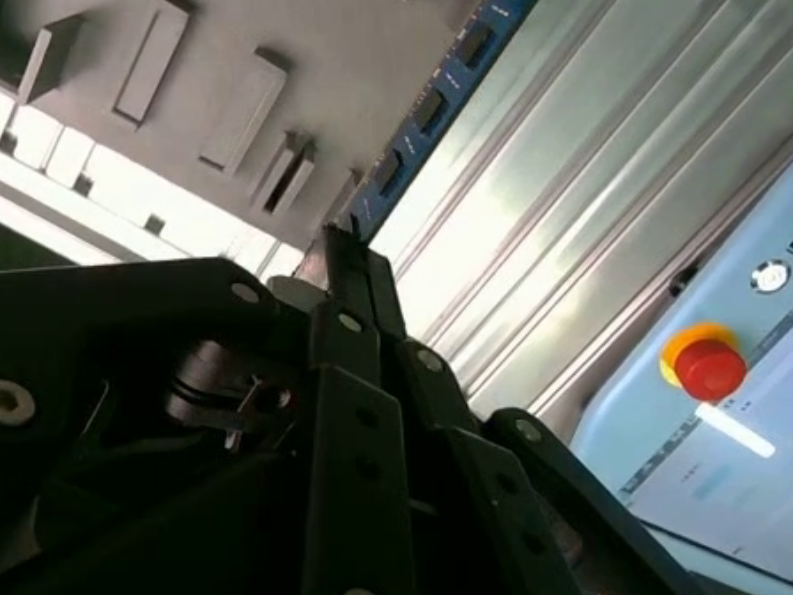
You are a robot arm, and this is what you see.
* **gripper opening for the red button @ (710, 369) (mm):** 29
